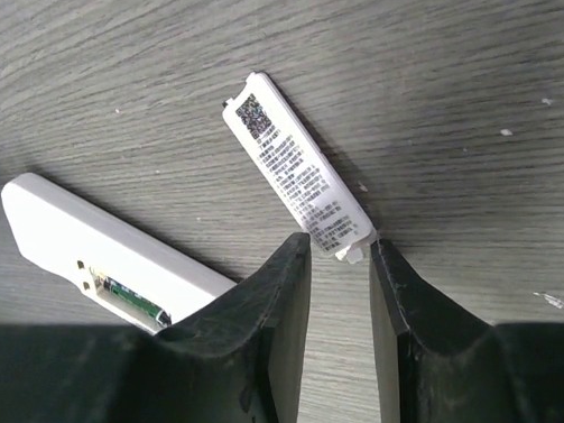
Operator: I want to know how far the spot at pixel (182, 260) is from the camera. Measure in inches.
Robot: Roughly 8.0 in.
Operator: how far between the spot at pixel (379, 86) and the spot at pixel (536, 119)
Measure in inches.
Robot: They're about 1.5 in apart.
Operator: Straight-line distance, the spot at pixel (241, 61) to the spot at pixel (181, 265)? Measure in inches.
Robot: 3.7 in or so.
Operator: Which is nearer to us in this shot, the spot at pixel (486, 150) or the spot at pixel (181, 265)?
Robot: Pretty sure it's the spot at pixel (486, 150).
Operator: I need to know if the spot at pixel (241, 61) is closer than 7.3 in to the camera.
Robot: Yes
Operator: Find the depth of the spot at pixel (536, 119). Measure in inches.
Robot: Estimated at 4.0 in.
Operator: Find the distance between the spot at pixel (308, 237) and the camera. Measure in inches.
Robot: Somewhere near 5.9 in.
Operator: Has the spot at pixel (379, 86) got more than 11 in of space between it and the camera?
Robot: No
